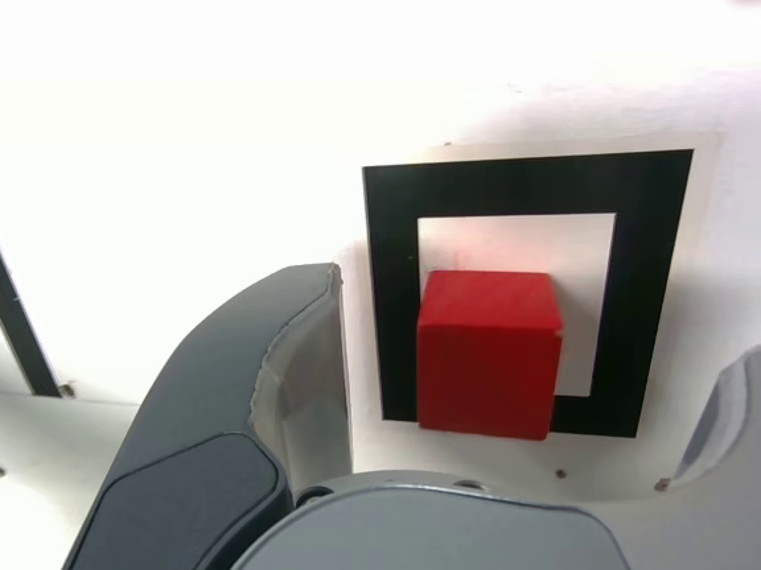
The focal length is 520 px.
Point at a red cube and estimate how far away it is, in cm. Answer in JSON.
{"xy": [489, 325], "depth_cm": 14.7}
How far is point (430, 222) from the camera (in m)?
0.17
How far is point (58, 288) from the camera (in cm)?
23.2
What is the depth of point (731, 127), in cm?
14.1
